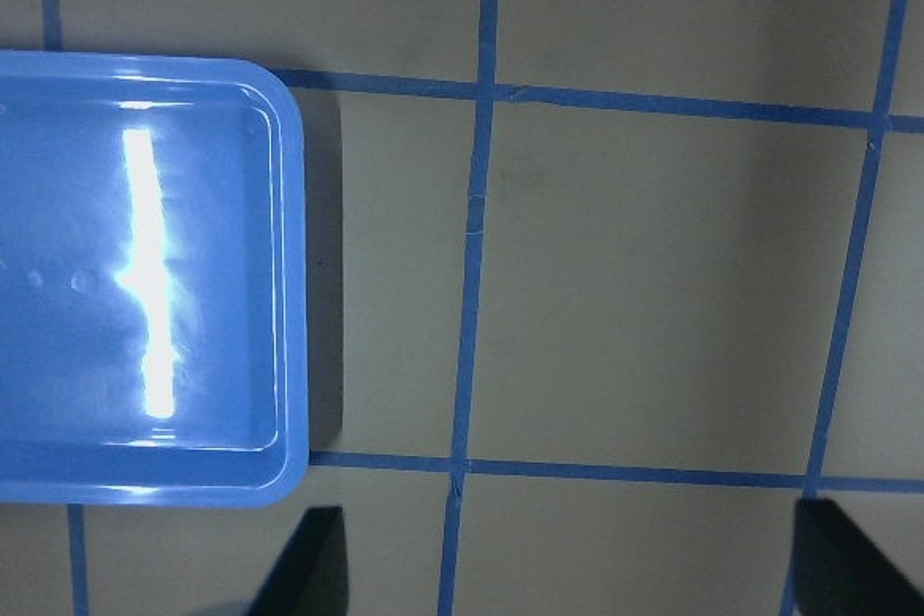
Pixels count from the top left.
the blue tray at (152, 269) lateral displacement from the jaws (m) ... left 0.228
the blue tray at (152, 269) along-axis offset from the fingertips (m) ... 0.286
